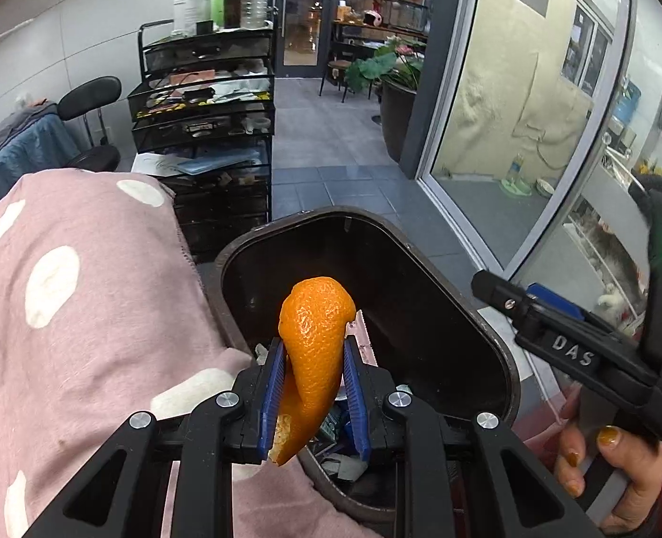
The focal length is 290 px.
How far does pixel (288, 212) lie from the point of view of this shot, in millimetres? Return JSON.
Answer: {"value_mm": 1320}
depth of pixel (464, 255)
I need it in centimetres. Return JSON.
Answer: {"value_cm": 125}
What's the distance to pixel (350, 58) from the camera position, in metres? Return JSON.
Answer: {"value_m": 2.94}
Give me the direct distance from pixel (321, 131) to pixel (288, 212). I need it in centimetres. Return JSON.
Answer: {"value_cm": 126}
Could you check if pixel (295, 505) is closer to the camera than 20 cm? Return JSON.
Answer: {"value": true}
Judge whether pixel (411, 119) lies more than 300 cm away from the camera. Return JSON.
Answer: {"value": false}
